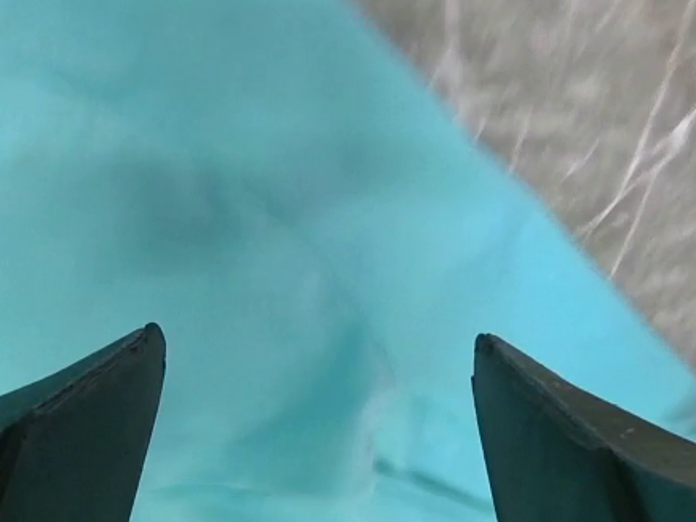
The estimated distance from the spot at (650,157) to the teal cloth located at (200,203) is two hundred thirty-one millimetres.
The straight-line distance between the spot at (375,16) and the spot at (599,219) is one hundred sixty-one millimetres.
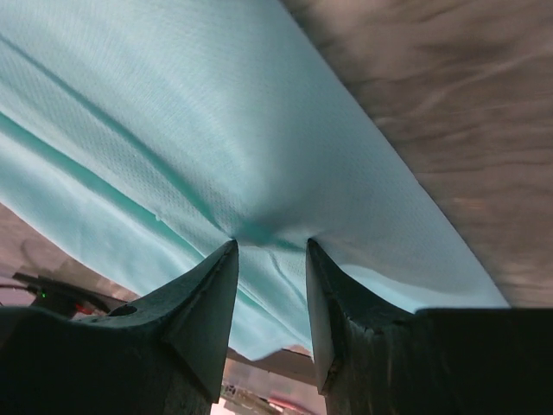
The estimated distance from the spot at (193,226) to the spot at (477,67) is one hundred twenty-three millimetres.
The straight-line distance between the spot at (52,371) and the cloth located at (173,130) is ninety-one millimetres.
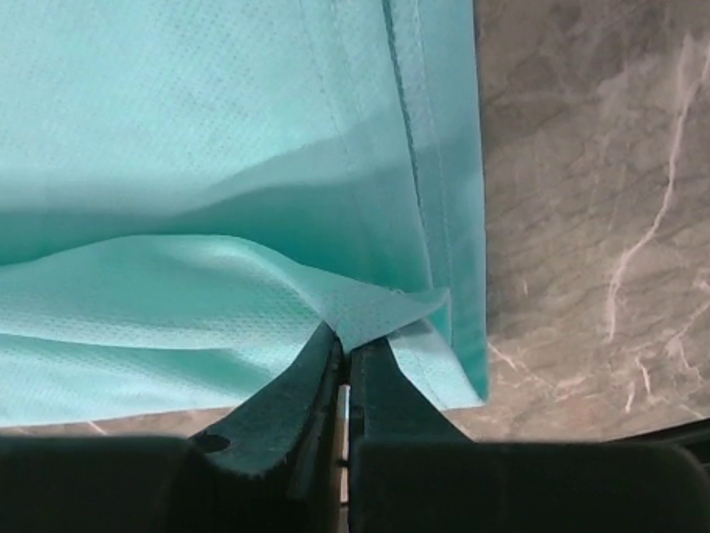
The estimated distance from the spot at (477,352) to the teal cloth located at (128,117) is one hundred twenty-nine millimetres.
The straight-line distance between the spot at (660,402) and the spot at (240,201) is one hundred eighty millimetres.
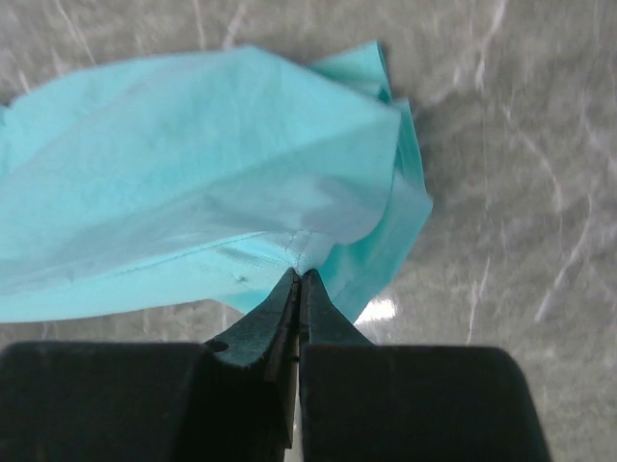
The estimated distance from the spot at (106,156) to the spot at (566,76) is three hundred sixty-seven millimetres.
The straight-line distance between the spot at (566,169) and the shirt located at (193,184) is two hundred eighty-three millimetres.
